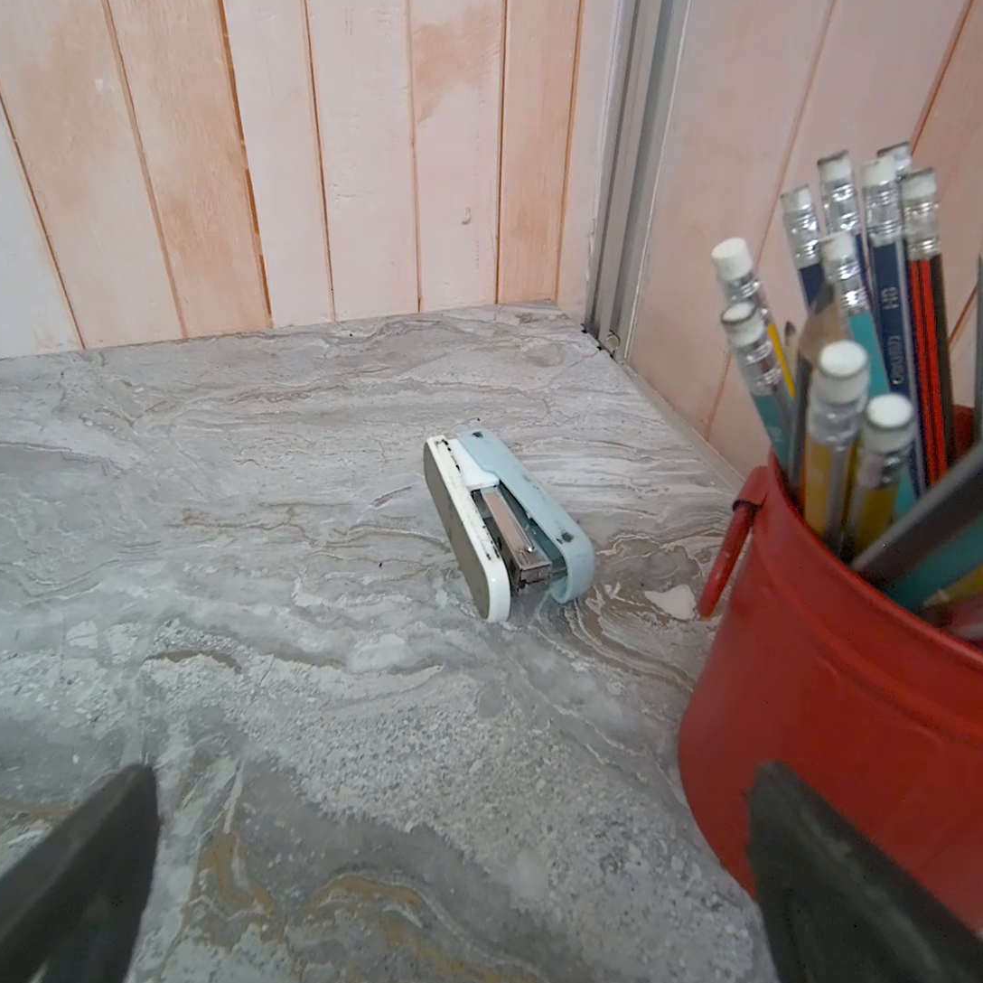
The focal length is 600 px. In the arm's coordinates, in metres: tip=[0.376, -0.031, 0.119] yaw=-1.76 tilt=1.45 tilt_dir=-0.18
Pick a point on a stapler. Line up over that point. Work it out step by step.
Stapler: at (520, 542)
Where the gripper would land: below the image
Offset right in the image ≈ 0.030 m
Offset up in the image ≈ 0.146 m
Image right, in the arm's axes = (cos(yaw), sin(yaw)) = (cos(-1.76), sin(-1.76)) = (-0.188, -0.982)
Image up, in the arm's axes = (-sin(yaw), cos(yaw)) = (0.982, -0.188)
Move = offset right × image right + offset up × image up = 0.030 × (-0.188, -0.982) + 0.146 × (0.982, -0.188) = (0.138, -0.057) m
Target = tip + move = (0.376, -0.031) + (0.138, -0.057) = (0.514, -0.088) m
Length of the move = √(0.138² + (-0.057)²) = 0.149 m
Lined up to begin with (within 0.02 m)? 0.149 ≥ 0.02, so no
